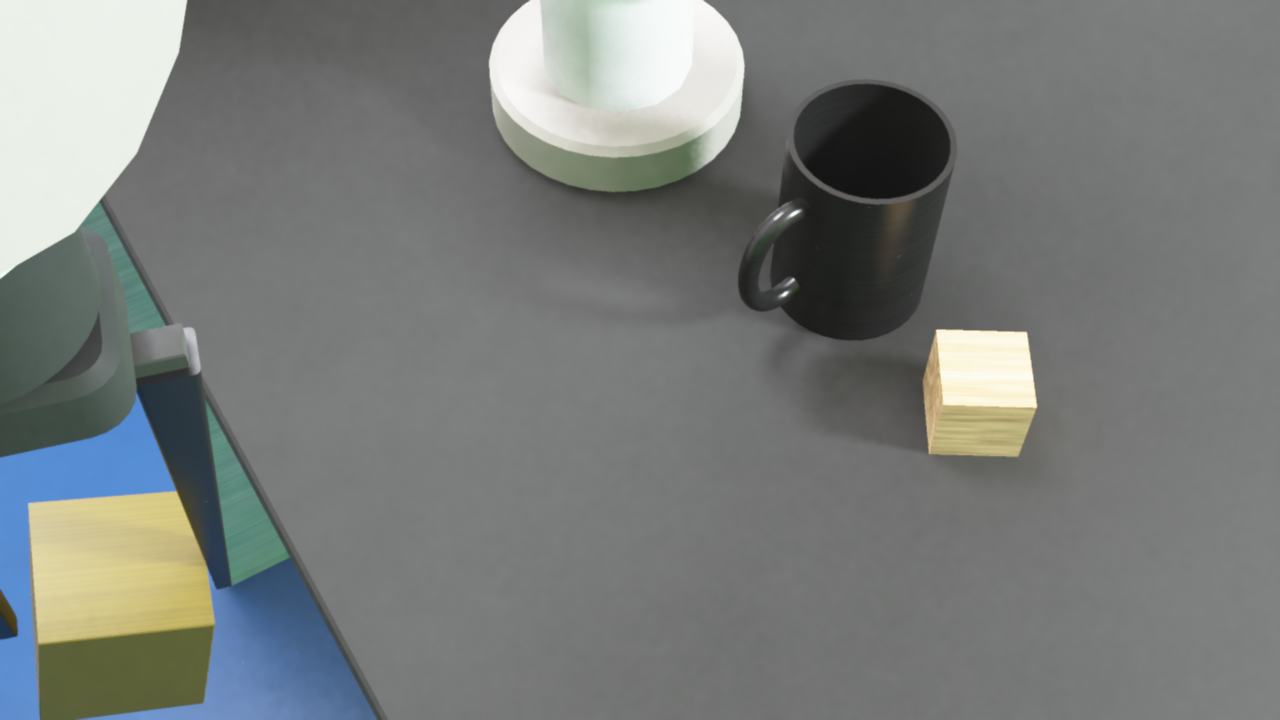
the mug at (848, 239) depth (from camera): 74.8 centimetres
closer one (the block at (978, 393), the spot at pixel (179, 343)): the spot at pixel (179, 343)
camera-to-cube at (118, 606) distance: 49.4 centimetres
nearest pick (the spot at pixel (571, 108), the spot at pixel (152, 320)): the spot at pixel (571, 108)
